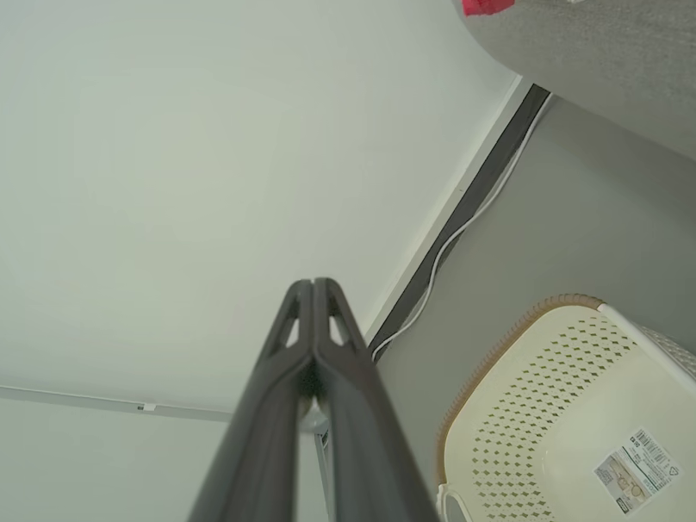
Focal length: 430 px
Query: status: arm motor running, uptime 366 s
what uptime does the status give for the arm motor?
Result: the arm motor's uptime is 366 s.
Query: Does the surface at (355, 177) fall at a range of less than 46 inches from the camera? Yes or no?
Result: Yes.
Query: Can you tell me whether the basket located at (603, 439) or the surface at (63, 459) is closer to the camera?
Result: The basket located at (603, 439).
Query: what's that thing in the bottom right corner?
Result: it's a cream plastic basket with a label inside it.
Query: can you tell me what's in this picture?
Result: a gripper's closed fingers point into a room with pale walls, a grey floor, a white cable by the wall, a cream plastic basket and part of something grey and fabric-like.
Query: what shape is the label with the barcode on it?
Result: roughly rectangular
